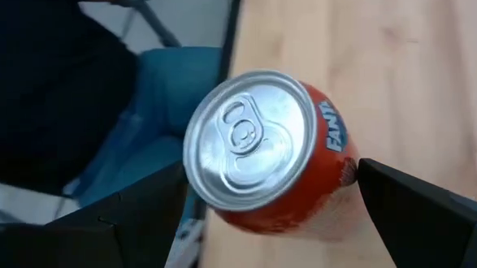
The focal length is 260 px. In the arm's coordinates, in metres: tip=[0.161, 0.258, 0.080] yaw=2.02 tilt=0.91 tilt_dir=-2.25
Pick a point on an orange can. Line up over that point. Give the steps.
Orange can: pixel (266, 151)
Spot straight below the gripper: (277, 167)
Offset right in the image: about 0.007 m (as if seen from straight overhead; perspective puts the point's pixel left of the landing spot)
Offset up in the image: about -0.001 m
Image right, in the arm's axes = (cos(yaw), sin(yaw)) = (cos(2.02), sin(2.02)) = (-0.434, 0.901)
Image up, in the arm's axes = (-sin(yaw), cos(yaw)) = (-0.901, -0.434)
Move = offset right * image right + offset up * image up = 0.007 * (-0.434, 0.901) + (-0.001) * (-0.901, -0.434) = (-0.002, 0.007) m
New position = tip + move = (0.161, 0.258) + (-0.002, 0.007) = (0.159, 0.265) m
Distance to move = sqrt((-0.002)^2 + 0.007^2) = 0.007 m
Lined up before moving (within 0.02 m)? 0.007 < 0.02, so yes
